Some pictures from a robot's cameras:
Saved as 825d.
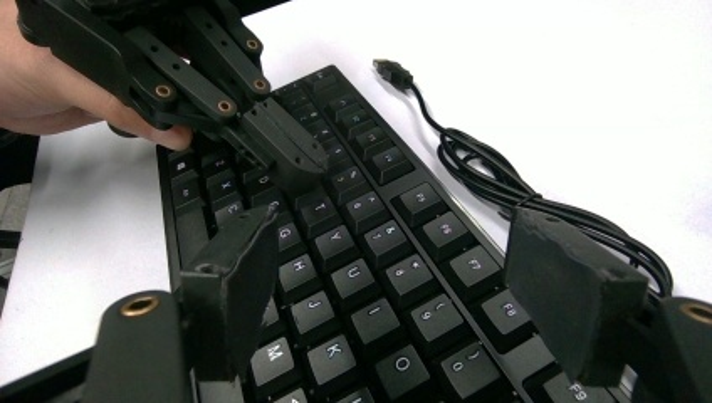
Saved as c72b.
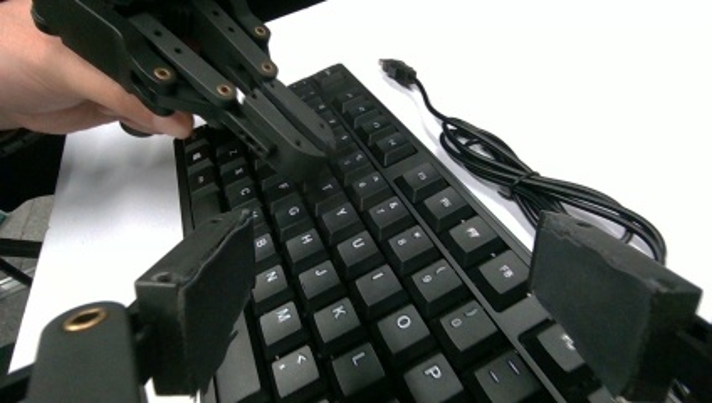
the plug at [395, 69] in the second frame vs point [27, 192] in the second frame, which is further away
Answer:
Point [27, 192] in the second frame.
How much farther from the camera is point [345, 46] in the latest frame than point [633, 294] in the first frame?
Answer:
25.8 centimeters.
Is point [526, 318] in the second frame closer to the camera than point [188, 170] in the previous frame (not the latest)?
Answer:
Yes.
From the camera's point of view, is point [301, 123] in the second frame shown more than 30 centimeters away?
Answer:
No.
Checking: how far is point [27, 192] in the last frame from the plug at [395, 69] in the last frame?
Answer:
138.2 centimeters.
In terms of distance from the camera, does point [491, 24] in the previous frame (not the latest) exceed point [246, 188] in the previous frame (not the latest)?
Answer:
Yes.
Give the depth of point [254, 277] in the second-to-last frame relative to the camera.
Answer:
7.5 centimeters.
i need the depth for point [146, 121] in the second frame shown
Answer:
17.2 centimeters.
